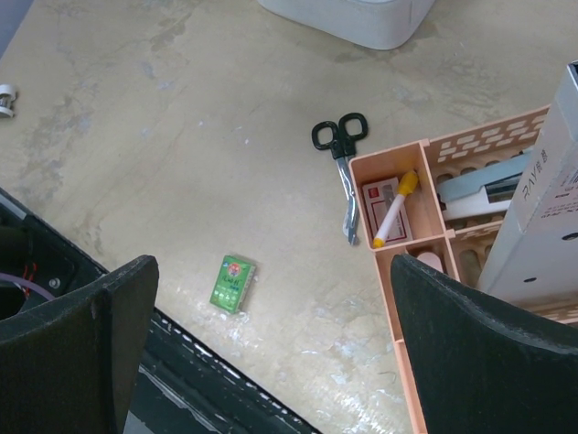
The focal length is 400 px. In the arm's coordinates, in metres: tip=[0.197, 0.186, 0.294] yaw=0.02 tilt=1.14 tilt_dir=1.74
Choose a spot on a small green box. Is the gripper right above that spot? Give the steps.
Small green box: at (237, 271)
Where the gripper would land: (363, 291)
Error right in the picture ~ -0.136 m
Error up in the picture ~ 0.024 m
Picture right, in the arm's axes = (cos(yaw), sin(yaw)) = (cos(0.02), sin(0.02)) = (1.000, 0.020)
Picture up, in the arm's axes = (-sin(yaw), cos(yaw)) = (-0.020, 1.000)
Move = error right * picture right + error up * picture up = -0.136 * (1.000, 0.020) + 0.024 * (-0.020, 1.000) = (-0.136, 0.021) m
New position = tip + move = (0.197, 0.186) + (-0.136, 0.021) = (0.061, 0.207) m
Length of the move = sqrt((-0.136)**2 + 0.021**2) = 0.138 m
Lined up (within 0.02 m)? 0.138 >= 0.02, so no
